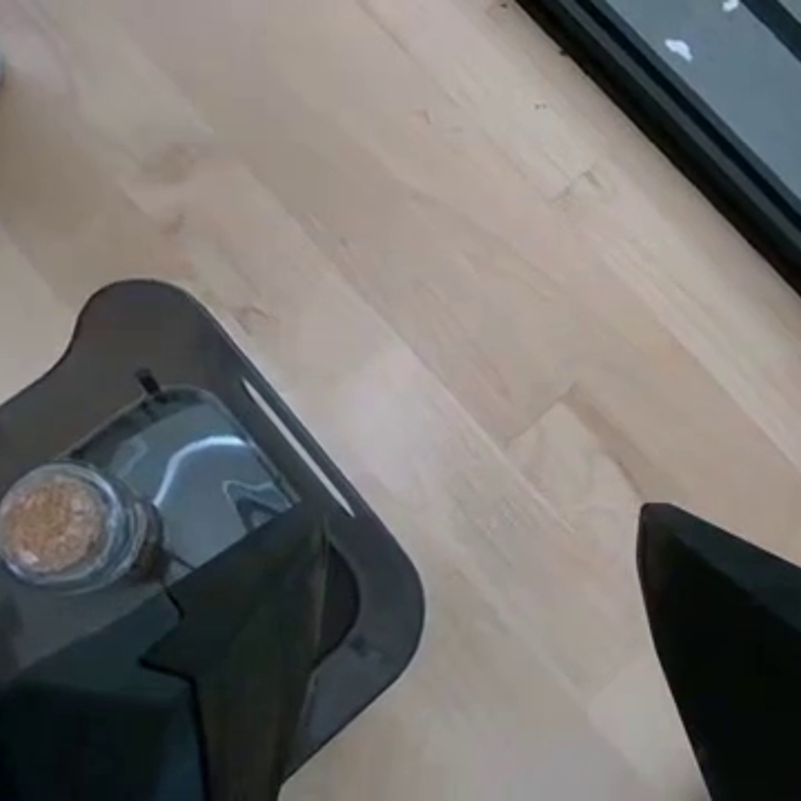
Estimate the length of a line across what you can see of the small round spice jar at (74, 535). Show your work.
Actual size ≈ 3.8 cm
Endpoints: (63, 591), (88, 465)
Size in the image = sqrt((88 - 63)^2 + (591 - 465)^2) = 128 px
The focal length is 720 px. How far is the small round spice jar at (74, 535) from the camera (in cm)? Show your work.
Distance = focal length * actual size / size in the image = 720 * 3.8 / 128 = 21.4 cm
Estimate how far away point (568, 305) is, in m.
0.315
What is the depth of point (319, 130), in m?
0.319
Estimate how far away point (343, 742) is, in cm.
26.3
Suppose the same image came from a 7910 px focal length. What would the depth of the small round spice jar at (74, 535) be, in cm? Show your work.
Distance = focal length * actual size / size in the image = 7910 * 3.8 / 128 = 234.8 cm
